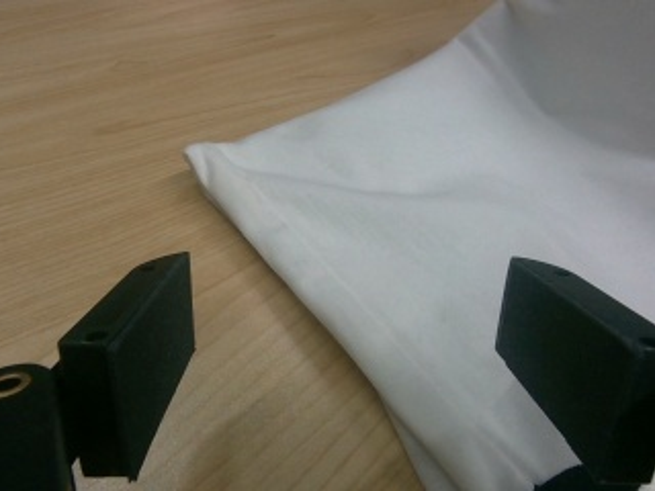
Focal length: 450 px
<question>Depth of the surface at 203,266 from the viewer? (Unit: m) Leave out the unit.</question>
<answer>0.151</answer>
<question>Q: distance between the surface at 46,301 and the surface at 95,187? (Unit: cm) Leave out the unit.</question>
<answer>5.6</answer>
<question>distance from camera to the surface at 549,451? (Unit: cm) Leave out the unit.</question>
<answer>10.3</answer>
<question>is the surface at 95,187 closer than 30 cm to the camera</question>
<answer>Yes.</answer>
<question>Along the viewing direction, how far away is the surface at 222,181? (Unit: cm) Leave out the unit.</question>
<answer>16.0</answer>
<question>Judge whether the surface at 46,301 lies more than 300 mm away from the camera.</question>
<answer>No.</answer>
